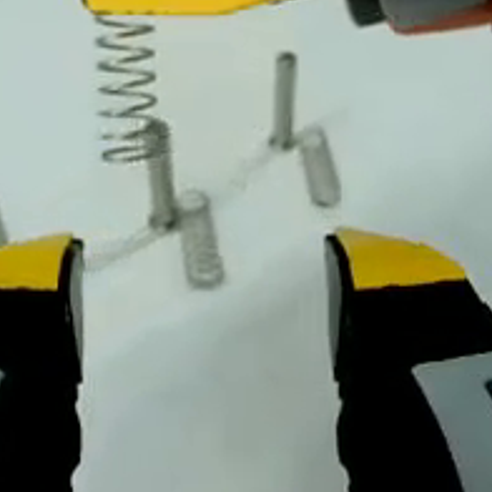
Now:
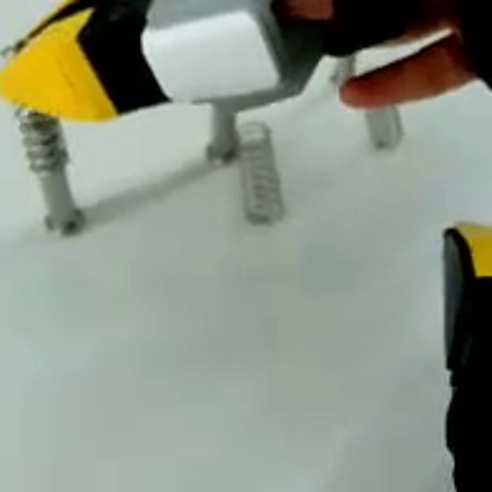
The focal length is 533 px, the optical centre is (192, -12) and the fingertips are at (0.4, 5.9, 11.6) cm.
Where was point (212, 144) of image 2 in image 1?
[153, 214]
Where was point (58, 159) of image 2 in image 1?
[3, 236]
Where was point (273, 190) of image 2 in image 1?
[214, 255]
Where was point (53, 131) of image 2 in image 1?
out of view
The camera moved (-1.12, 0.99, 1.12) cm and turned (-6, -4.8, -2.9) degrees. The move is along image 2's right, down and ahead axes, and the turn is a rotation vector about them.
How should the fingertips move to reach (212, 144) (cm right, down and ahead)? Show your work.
In image 1: (153, 214)
Lens distortion: too large to triangulate
Estimated depth ≈ 23.7 cm
Right of the camera ≈ 0.9 cm
Down from the camera ≈ 7.2 cm
Offset = (right, down, depth) − fingertips = (0.9, 7.2, 23.7) − (0.4, 5.9, 11.6) = (0.5, 1.3, 12.1) cm
Between the fingers? no
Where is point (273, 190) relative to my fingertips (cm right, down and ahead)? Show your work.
In image 1: (214, 255)
Lens distortion: too large to triangulate
Estimated depth ≈ 21.6 cm
Right of the camera ≈ 3.5 cm
Down from the camera ≈ 8.7 cm
Offset = (right, down, depth) − fingertips = (3.5, 8.7, 21.6) − (0.4, 5.9, 11.6) = (3.1, 2.8, 10.0) cm
Between the fingers? no
